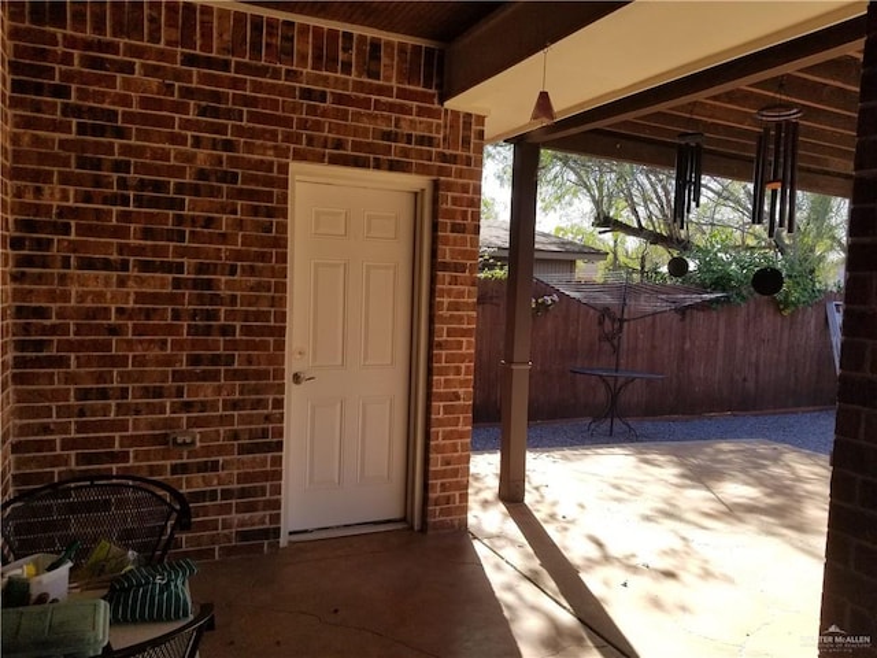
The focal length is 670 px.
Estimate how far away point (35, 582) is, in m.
1.677
